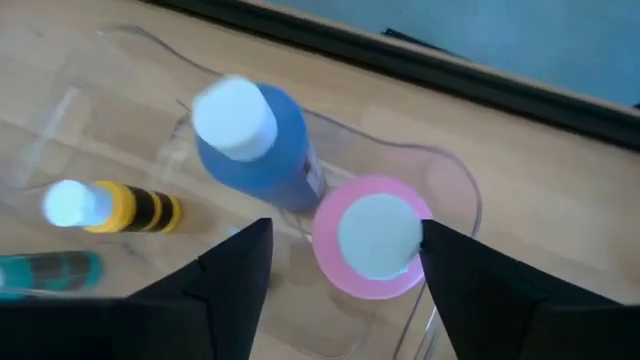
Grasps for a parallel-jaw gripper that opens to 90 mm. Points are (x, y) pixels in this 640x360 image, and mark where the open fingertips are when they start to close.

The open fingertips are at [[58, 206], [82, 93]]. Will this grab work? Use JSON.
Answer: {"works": false, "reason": "misses"}

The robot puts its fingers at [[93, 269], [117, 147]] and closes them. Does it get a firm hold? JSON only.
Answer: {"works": true}

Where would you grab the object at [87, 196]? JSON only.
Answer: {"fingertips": [[100, 250], [117, 166]]}

